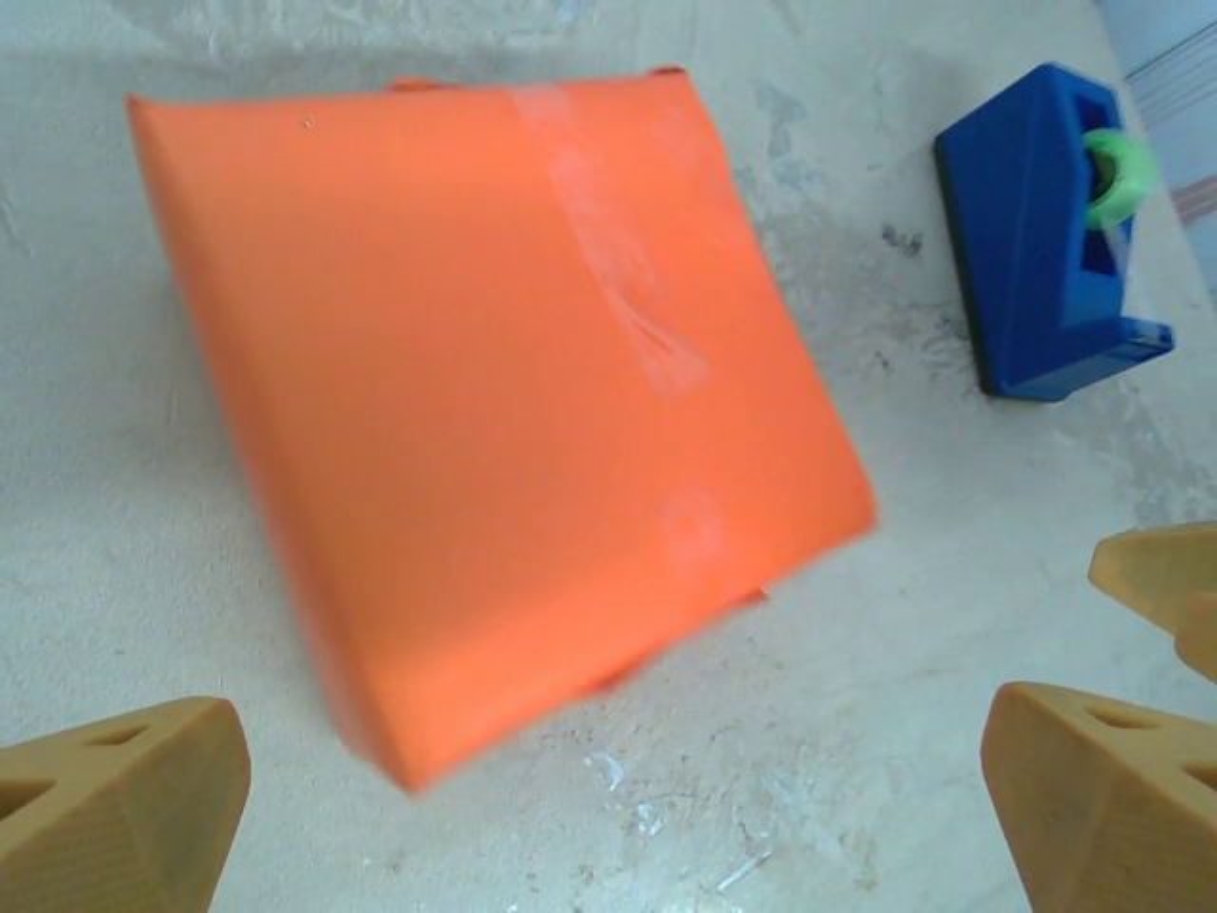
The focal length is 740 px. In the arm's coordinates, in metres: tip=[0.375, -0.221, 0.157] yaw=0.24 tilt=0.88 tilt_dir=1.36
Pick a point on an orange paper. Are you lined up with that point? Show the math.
Orange paper: pixel (476, 362)
Spot straight below the gripper: (449, 709)
Gap right in the image ≈ -0.001 m
Gap up in the image ≈ 0.074 m
Image right, in the arm's axes = (cos(yaw), sin(yaw)) = (cos(0.24), sin(0.24)) = (0.971, 0.238)
Image up, in the arm's axes = (-sin(yaw), cos(yaw)) = (-0.238, 0.971)
Move = gap right * image right + gap up * image up = -0.001 * (0.971, 0.238) + 0.074 * (-0.238, 0.971) = (-0.019, 0.072) m
New position = tip + move = (0.375, -0.221) + (-0.019, 0.072) = (0.356, -0.149) m
Distance to move = sqrt((-0.019)^2 + 0.072^2) = 0.074 m
Lined up (within 0.02 m)? 0.074 >= 0.02, so no
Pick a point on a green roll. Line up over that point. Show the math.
Green roll: pixel (1122, 175)
Spot straight below the gripper: (449, 709)
Gap right in the image ≈ 0.300 m
Gap up in the image ≈ 0.234 m
Image right, in the arm's axes = (cos(yaw), sin(yaw)) = (cos(0.24), sin(0.24)) = (0.971, 0.238)
Image up, in the arm's axes = (-sin(yaw), cos(yaw)) = (-0.238, 0.971)
Move = gap right * image right + gap up * image up = 0.300 * (0.971, 0.238) + 0.234 * (-0.238, 0.971) = (0.236, 0.299) m
New position = tip + move = (0.375, -0.221) + (0.236, 0.299) = (0.611, 0.078) m
Distance to move = sqrt(0.236^2 + 0.299^2) = 0.381 m
Lined up already (within 0.02 m)? 0.381 >= 0.02, so no
